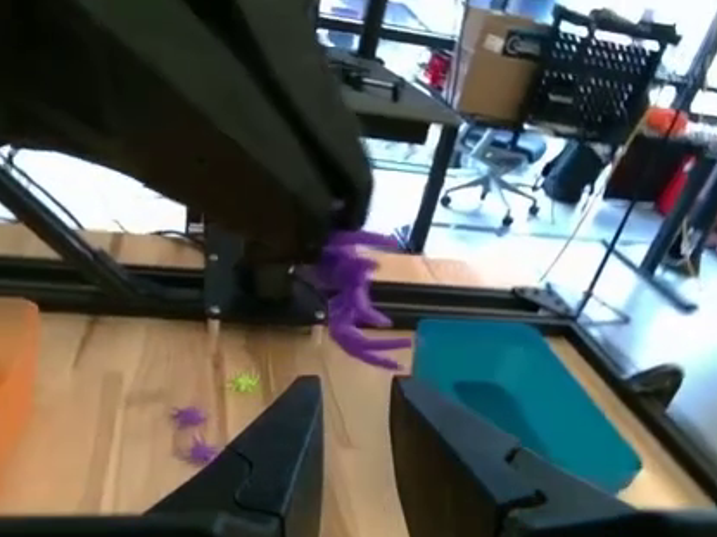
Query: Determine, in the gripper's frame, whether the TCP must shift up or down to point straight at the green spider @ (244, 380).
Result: down
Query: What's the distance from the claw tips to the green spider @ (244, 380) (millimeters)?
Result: 411 mm
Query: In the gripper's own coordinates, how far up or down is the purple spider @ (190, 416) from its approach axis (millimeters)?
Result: down 194 mm
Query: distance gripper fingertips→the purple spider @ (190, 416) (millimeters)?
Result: 375 mm
